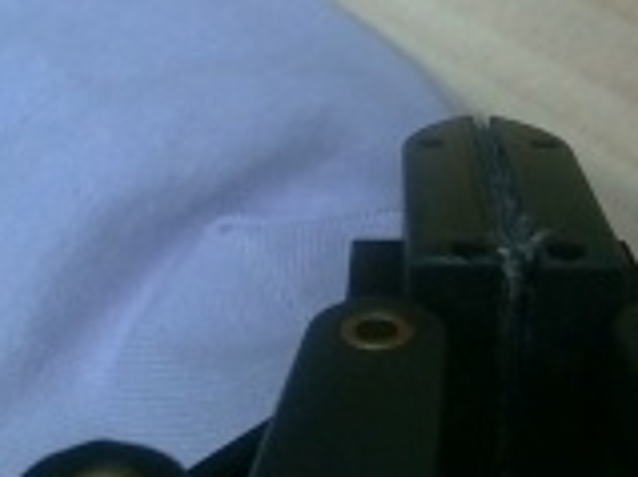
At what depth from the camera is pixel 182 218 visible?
111 mm

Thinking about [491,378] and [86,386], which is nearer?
[491,378]

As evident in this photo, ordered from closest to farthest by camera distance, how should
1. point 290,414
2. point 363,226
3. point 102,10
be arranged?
point 290,414 < point 363,226 < point 102,10

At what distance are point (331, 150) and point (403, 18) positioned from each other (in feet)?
0.117

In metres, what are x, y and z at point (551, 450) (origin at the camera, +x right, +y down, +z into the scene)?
(0.022, 0.019, 0.081)

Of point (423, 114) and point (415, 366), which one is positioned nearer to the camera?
point (415, 366)

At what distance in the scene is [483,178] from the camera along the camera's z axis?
8.9cm

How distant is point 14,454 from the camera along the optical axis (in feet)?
0.348

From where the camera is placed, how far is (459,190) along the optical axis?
3.40 inches

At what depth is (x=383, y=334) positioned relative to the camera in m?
0.076

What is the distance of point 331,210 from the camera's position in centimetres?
10.9

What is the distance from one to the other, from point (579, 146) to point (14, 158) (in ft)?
0.261

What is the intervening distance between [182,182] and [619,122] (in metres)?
0.064

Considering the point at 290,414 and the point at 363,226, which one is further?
the point at 363,226

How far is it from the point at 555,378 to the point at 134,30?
0.081 metres

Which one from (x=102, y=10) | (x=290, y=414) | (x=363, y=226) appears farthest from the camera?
(x=102, y=10)

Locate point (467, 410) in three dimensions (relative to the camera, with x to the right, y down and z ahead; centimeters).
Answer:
(1.4, 1.6, 8.1)

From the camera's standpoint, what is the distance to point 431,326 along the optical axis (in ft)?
0.244

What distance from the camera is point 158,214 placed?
0.111 m

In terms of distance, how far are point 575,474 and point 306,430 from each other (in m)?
0.031

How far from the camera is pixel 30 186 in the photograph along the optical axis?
0.381 feet

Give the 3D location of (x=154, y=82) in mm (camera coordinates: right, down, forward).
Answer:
(-22, -22, 121)

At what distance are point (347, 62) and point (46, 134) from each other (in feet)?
0.137
